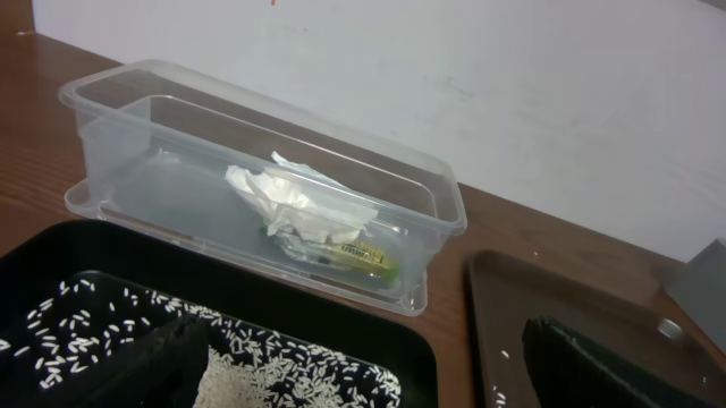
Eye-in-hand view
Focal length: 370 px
The spot at pixel 372,74 has a depth from the camera of 559 millimetres.
The distance between the lens and the spot at pixel 378,162 is 394 millimetres.
The segment joining the spot at pixel 102,36 and the spot at pixel 427,160 has a length of 547 millimetres.
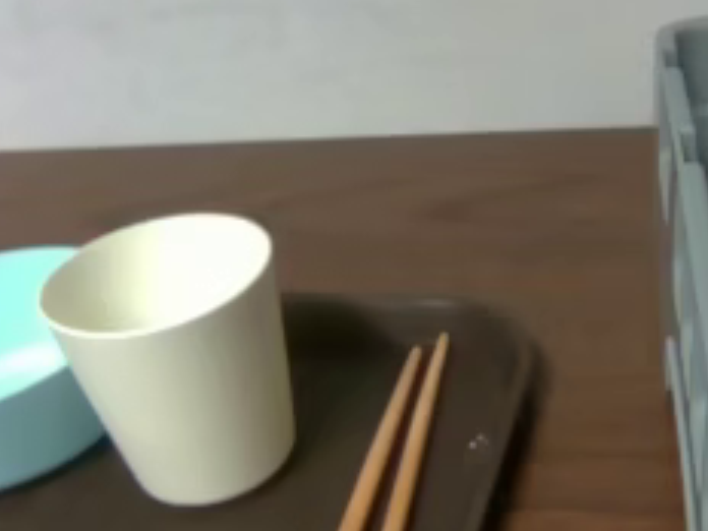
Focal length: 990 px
The spot at pixel 86,505 has a depth from the camera of 384 millimetres.
The distance between the lens and the spot at pixel 434,325 is 435 millimetres.
The segment joining the spot at pixel 318,187 and the spot at pixel 86,505 has a length of 262 millimetres.
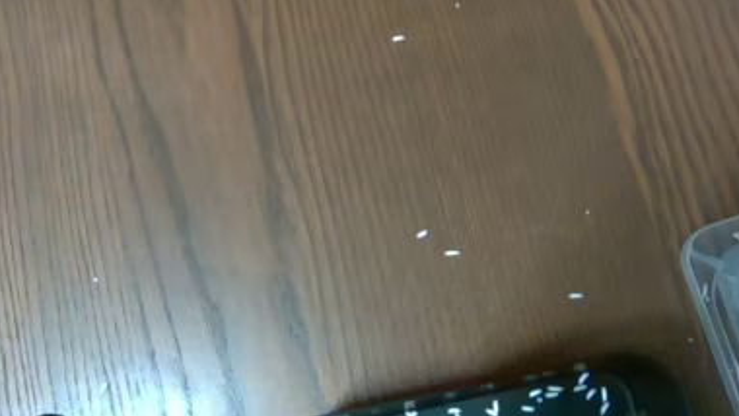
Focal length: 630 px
The spot at pixel 629,308 has a depth from the camera of 328 millimetres.
The distance between the lens and the spot at pixel 8,343 is 330 millimetres.
The segment joining the spot at pixel 57,364 and the spot at pixel 8,343 has a length of 31 millimetres.
